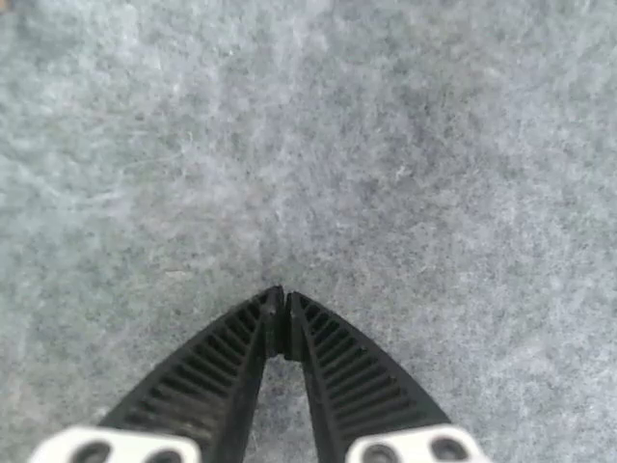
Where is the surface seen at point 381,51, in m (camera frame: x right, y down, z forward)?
(0.018, -0.051, 0.124)

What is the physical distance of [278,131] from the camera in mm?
120

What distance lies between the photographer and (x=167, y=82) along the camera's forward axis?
4.45 inches

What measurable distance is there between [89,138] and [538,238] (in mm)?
135

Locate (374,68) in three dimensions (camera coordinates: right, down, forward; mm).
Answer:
(16, -46, 124)

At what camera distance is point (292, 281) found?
124 mm

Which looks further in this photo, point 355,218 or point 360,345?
point 355,218

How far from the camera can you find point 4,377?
0.360 ft

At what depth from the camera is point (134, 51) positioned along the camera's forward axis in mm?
111

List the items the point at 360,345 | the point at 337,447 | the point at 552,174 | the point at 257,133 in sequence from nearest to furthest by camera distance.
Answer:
the point at 337,447 → the point at 360,345 → the point at 257,133 → the point at 552,174

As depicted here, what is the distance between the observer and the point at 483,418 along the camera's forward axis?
14.0cm

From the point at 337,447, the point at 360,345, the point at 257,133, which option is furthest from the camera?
the point at 257,133

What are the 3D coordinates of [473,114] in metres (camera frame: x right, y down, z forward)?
(0.047, -0.036, 0.132)

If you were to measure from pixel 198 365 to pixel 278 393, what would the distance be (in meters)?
0.037

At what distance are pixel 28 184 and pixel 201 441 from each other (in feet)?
0.255

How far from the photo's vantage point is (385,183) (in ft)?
0.419

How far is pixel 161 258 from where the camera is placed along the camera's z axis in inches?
4.54

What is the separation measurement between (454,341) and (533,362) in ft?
0.098

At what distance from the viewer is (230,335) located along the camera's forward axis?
101 mm

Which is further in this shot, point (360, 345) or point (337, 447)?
point (360, 345)

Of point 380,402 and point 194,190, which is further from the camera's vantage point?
point 194,190

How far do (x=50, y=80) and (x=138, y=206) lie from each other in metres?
0.037
